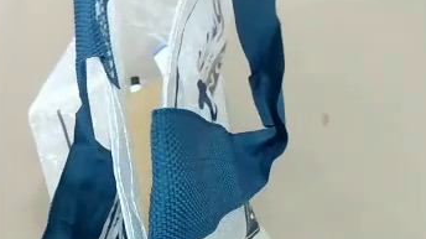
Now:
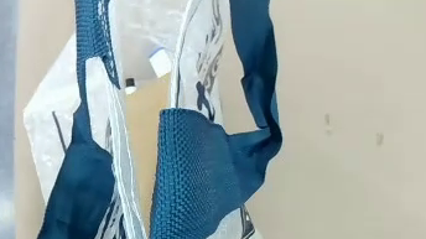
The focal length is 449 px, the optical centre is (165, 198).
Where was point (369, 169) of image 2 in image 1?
[314, 147]
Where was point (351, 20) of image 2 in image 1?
[303, 3]
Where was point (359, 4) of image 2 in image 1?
out of view
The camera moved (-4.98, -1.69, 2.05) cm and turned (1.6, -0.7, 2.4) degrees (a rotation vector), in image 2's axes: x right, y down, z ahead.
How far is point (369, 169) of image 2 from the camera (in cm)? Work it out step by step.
In image 1: (314, 147)
Lens distortion: too large to triangulate
Estimated depth: about 41.7 cm
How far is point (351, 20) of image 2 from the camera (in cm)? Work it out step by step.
In image 1: (303, 3)
Lens distortion: too large to triangulate
Estimated depth: about 41.4 cm
